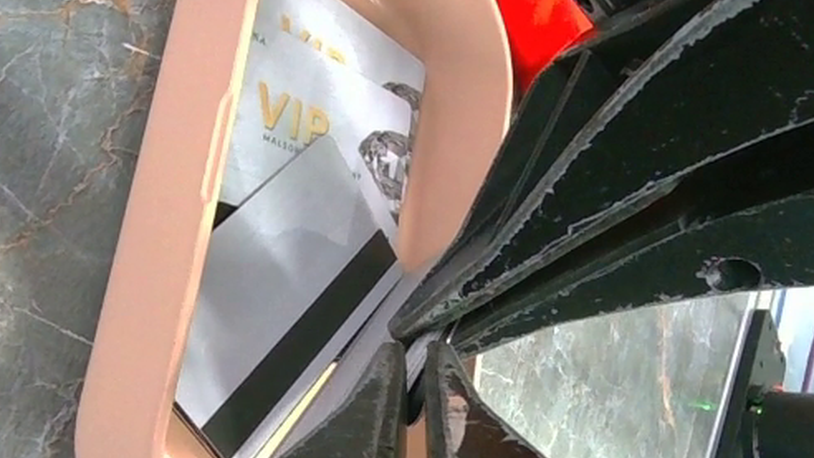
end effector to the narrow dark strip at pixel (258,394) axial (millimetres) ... 14
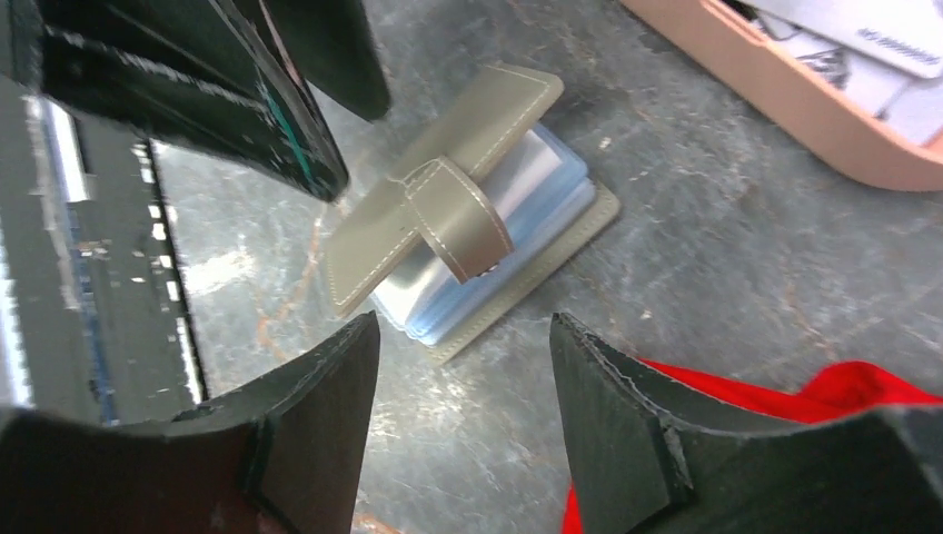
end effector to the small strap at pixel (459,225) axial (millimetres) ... 16
